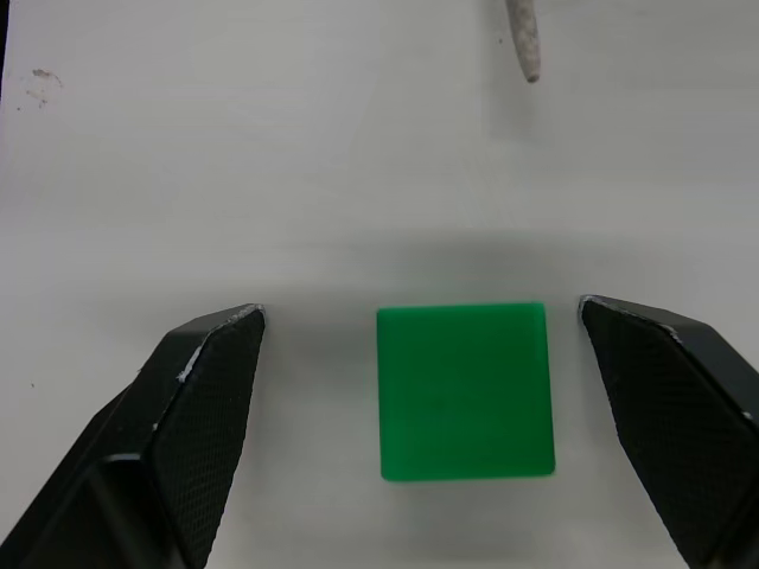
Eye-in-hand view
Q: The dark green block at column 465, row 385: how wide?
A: Roughly 31 millimeters
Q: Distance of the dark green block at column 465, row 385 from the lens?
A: Roughly 82 millimeters
